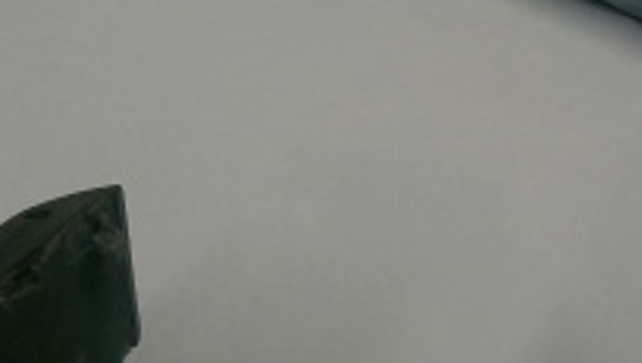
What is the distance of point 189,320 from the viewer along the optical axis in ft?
0.56

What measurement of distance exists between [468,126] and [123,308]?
14.4cm

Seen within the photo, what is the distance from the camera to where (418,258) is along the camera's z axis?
0.18 metres

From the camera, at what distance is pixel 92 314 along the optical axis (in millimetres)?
84

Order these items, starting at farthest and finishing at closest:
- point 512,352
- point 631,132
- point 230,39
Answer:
point 230,39, point 631,132, point 512,352

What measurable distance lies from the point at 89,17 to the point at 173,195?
88mm

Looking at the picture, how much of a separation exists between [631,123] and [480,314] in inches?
3.60

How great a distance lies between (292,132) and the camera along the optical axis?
8.26 inches

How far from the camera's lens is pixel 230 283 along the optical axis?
0.578ft

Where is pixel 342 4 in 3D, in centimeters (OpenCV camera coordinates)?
(0.9, -6.5, 25.2)

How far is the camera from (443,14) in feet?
0.82

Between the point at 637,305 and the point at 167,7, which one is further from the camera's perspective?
the point at 167,7

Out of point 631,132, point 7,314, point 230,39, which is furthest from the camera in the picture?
point 230,39

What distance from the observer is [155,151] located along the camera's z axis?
20.5cm

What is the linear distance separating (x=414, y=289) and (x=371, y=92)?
2.94 inches

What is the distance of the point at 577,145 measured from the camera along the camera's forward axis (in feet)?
0.68

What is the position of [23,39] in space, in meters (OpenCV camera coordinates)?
(-0.097, -0.047, 0.238)

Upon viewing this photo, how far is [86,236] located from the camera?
0.08 meters

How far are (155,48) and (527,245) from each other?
0.454 ft

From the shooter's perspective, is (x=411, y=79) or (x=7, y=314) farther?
(x=411, y=79)

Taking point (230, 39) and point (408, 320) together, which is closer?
point (408, 320)

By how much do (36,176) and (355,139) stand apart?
0.09m

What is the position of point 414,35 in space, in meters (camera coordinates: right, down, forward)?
(0.034, -0.052, 0.240)
